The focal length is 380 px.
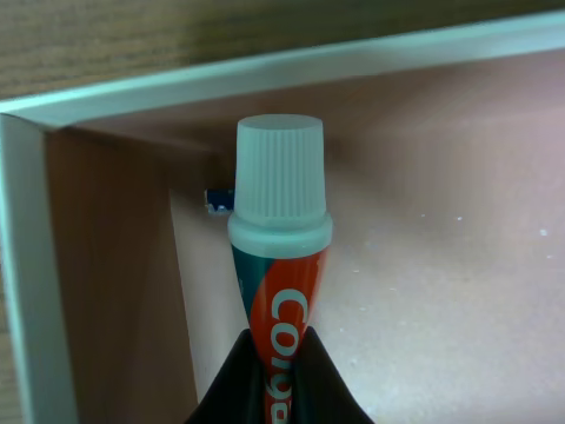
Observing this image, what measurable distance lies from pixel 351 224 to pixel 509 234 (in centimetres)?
6.1

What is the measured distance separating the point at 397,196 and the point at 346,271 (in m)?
0.035

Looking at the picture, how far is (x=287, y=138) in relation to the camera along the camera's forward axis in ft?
0.220

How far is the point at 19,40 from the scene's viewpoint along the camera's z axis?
0.153m

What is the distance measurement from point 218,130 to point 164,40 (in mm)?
60

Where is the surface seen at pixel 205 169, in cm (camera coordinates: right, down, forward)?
(-3.0, -1.7, 14.8)

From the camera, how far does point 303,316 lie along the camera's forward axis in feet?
0.241

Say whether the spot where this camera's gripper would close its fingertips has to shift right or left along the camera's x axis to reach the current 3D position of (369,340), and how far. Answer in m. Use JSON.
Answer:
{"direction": "right", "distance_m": 0.038}

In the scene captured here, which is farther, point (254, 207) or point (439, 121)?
point (439, 121)

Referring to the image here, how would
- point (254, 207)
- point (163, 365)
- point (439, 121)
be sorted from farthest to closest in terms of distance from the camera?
1. point (439, 121)
2. point (163, 365)
3. point (254, 207)

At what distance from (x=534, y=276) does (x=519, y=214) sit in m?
0.025

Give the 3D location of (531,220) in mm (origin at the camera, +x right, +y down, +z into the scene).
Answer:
(95, 3, 149)

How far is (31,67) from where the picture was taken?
15.3 cm

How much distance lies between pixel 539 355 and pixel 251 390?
13.8cm

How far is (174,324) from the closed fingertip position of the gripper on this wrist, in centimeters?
5.5

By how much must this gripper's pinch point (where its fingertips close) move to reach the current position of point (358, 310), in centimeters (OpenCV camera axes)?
(3.4, 0.5, 5.6)

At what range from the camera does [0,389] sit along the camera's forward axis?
158 mm

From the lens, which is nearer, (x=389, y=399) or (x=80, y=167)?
(x=80, y=167)

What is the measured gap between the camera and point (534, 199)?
0.487 ft

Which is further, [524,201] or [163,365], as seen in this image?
[524,201]

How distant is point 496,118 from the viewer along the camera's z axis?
146mm

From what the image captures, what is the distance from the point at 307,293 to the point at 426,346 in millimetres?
101

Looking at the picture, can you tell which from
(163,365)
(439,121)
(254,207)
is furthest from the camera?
(439,121)

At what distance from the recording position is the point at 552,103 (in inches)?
5.62

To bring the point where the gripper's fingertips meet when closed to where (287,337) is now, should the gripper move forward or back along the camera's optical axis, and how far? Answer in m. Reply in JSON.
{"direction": "back", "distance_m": 0.022}

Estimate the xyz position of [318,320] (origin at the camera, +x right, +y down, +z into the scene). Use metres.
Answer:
(0.014, 0.043, 0.152)

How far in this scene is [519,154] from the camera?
147 millimetres
